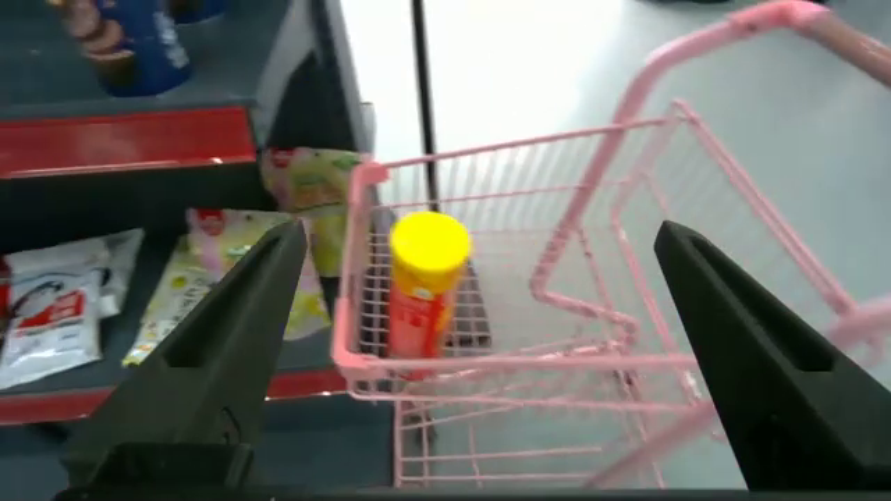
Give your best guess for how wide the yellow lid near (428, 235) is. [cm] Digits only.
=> 7
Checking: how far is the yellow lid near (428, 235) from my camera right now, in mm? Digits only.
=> 388
